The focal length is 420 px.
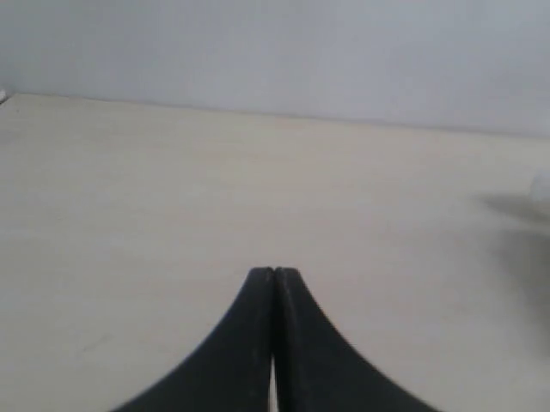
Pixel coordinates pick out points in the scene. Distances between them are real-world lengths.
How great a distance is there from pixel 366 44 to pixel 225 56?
0.206 metres

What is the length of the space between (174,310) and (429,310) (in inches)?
8.53

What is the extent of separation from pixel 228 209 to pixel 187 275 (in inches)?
4.07

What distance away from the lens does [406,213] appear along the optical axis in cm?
48.8

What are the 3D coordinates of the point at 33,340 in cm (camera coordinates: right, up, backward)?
(-17.3, -11.0, -30.7)

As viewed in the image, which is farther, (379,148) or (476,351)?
(379,148)

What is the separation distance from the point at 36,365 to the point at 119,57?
1.512 feet

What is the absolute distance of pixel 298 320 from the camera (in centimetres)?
8.7

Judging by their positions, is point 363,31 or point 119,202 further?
point 363,31

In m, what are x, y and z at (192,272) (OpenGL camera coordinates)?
(-0.072, -0.076, -0.378)

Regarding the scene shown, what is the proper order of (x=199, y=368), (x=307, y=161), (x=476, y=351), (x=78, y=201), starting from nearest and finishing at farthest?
(x=199, y=368)
(x=476, y=351)
(x=78, y=201)
(x=307, y=161)

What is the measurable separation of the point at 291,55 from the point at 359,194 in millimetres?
245

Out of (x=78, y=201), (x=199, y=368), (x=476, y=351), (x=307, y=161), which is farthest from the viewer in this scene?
(x=307, y=161)

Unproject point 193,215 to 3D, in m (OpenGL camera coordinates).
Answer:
(-0.084, -0.030, -0.445)

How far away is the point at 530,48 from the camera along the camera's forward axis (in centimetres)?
63.0

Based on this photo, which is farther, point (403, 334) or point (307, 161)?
point (307, 161)

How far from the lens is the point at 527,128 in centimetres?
70.3

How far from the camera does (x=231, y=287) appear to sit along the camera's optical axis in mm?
368

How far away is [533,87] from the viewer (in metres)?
0.664

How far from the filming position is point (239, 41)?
24.08 inches

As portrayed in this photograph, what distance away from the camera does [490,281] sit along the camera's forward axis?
40.8 centimetres

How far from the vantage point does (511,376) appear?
32.4 cm

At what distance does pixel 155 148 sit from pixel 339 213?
0.254 m
